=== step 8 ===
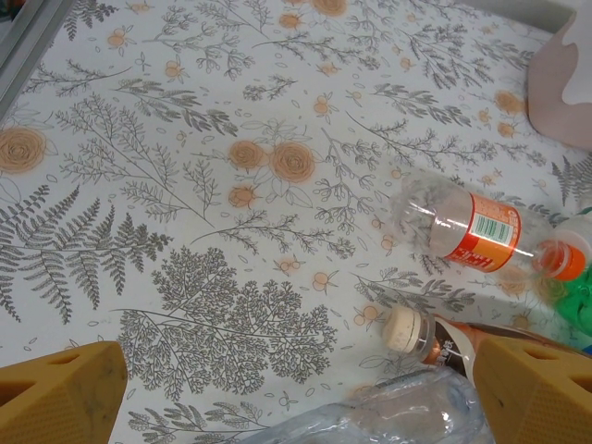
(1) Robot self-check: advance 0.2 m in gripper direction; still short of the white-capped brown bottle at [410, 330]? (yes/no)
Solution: No.
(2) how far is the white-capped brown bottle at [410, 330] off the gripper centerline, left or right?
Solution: 0.082 m to the right.
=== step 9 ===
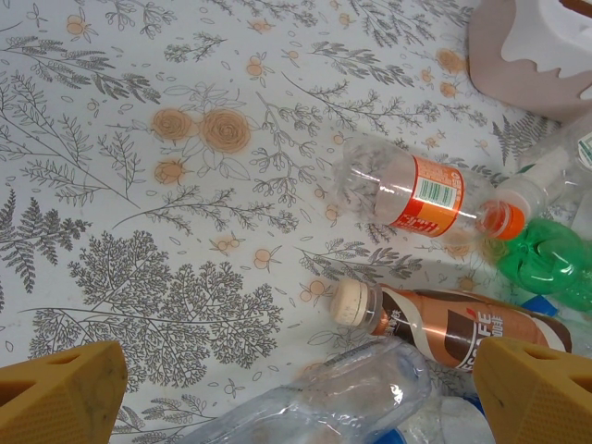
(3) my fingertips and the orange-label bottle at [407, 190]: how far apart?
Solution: 0.192 m.
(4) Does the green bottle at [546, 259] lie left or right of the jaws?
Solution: Right.
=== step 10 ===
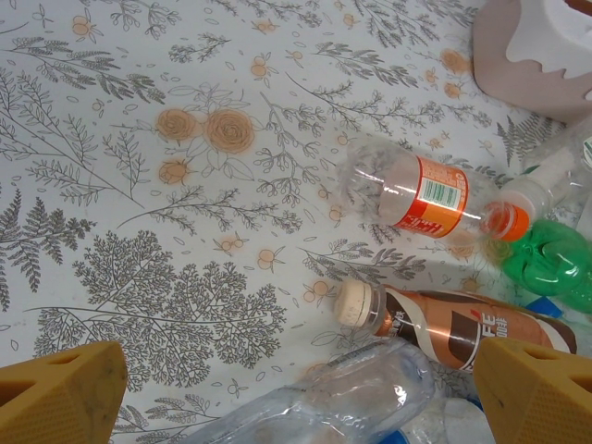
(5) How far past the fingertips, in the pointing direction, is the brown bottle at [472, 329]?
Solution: 0.120 m.
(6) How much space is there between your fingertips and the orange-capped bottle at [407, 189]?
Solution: 0.193 m.
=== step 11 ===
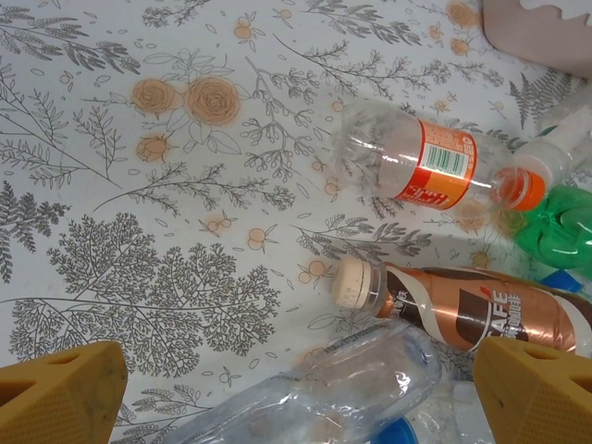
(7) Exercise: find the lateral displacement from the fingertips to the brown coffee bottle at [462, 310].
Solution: 0.101 m to the right.
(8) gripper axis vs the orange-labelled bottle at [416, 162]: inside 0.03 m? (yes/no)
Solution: No.
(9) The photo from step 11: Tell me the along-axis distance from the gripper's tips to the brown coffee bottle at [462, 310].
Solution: 0.109 m.
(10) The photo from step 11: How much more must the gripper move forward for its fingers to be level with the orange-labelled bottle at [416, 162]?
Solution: 0.157 m.
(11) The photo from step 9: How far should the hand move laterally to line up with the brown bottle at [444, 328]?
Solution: 0.100 m to the right.
